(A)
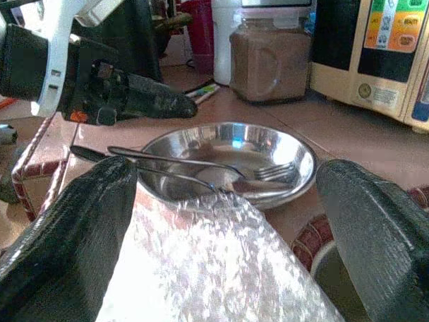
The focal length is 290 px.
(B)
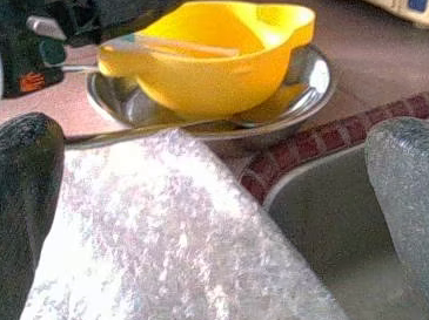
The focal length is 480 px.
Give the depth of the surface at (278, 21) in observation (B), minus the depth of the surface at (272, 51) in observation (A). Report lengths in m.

-0.098

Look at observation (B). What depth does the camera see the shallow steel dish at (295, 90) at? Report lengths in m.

0.295

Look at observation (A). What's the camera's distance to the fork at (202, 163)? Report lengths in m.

0.269

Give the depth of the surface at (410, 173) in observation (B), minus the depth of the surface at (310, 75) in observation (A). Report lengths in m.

-0.376

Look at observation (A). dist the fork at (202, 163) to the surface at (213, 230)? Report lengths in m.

0.107

